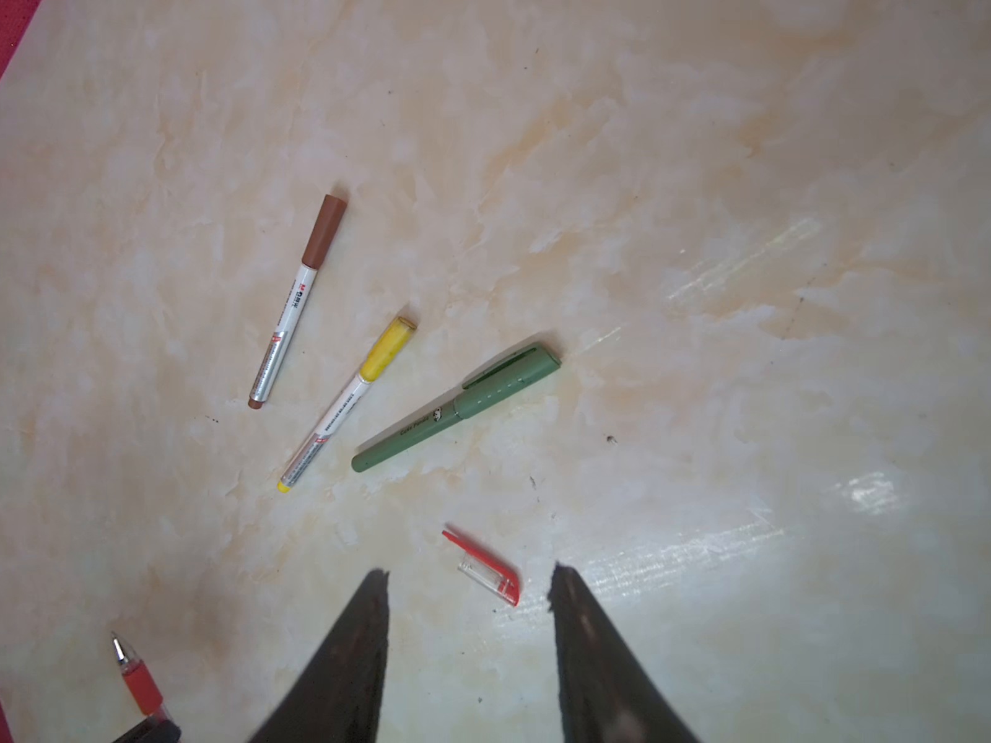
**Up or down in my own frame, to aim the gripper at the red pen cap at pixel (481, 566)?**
down

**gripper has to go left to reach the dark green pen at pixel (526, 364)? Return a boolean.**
false

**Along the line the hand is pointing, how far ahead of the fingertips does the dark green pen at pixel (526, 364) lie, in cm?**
11.5 centimeters

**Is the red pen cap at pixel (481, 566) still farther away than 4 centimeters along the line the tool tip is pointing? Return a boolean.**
true

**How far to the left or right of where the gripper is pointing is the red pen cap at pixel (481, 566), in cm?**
right 0.9 centimeters

